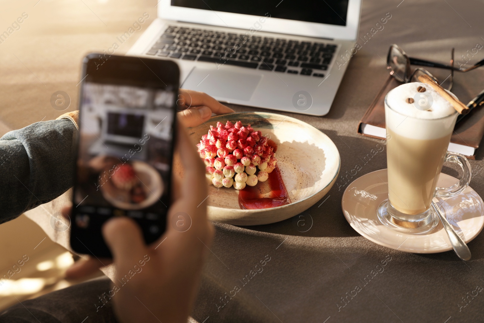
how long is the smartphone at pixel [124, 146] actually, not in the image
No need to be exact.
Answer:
13 centimeters.
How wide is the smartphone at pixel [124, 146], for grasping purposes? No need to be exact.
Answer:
6 centimeters.
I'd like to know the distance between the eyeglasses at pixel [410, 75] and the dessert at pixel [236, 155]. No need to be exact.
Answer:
31 centimeters.
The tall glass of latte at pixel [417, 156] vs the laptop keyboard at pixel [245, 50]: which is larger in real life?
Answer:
The laptop keyboard.
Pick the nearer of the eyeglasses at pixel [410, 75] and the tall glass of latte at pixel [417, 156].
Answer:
The tall glass of latte.
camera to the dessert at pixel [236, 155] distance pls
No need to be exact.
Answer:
54 centimeters.
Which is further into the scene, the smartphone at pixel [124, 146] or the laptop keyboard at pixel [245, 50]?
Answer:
The laptop keyboard.
